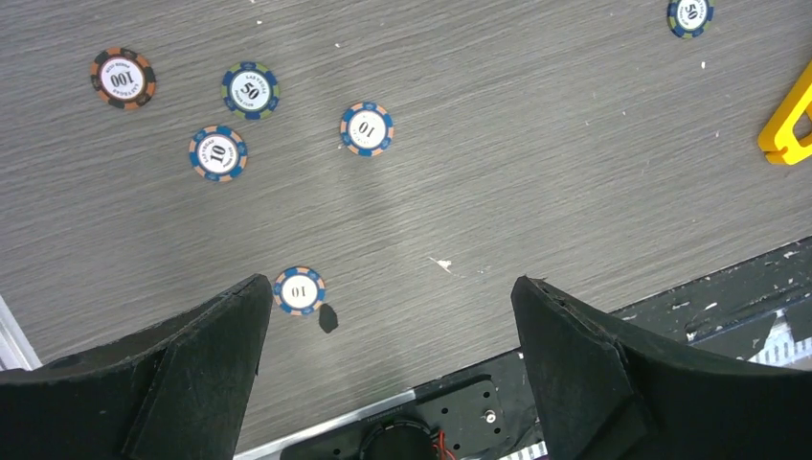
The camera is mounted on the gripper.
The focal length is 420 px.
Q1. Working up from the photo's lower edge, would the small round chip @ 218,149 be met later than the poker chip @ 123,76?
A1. No.

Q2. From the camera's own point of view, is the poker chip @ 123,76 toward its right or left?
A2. Left.

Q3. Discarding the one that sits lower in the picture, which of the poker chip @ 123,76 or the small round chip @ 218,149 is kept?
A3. The poker chip.

